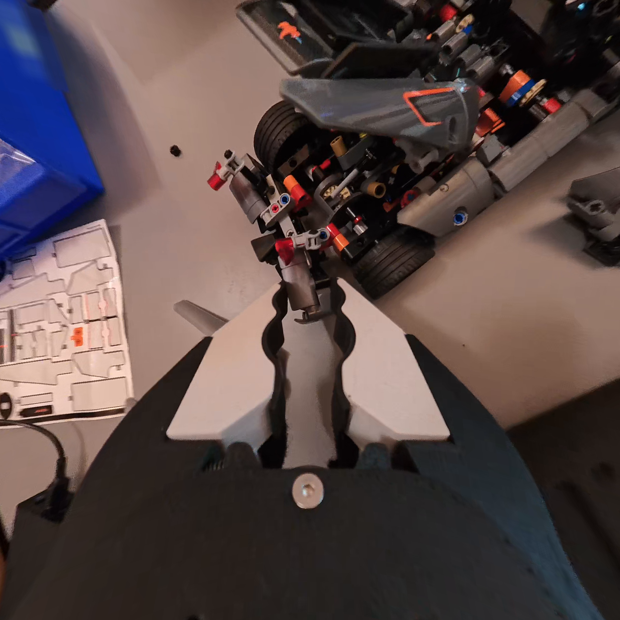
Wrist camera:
### whats closer to the camera the surface at (x=577, y=67) or the surface at (x=162, y=205)
Answer in a sentence.
Weighing the surface at (x=577, y=67) against the surface at (x=162, y=205) for camera distance, the nearer is the surface at (x=577, y=67).

### whether the surface at (x=189, y=312) is farther from the viewer than the surface at (x=464, y=41)
Yes or no?
Yes.

### Work out how far the surface at (x=20, y=119) is from the camera's viewpoint. Answer in a sentence.
The camera is separated from the surface at (x=20, y=119) by 16.8 centimeters.

### Find the real distance, not the image one, between the surface at (x=199, y=318) and the surface at (x=186, y=219). Answer in a sentence.
Taking depth into account, the surface at (x=199, y=318) and the surface at (x=186, y=219) are 8.1 centimeters apart.

### Guess how far the surface at (x=199, y=318) is from the lens. Answer in a sentence.
Judging by eye, the surface at (x=199, y=318) is 20.1 centimeters from the camera.

### Let me know the depth of the surface at (x=186, y=219). Answer in a sentence.
The z-distance from the camera to the surface at (x=186, y=219) is 20.9 centimeters.

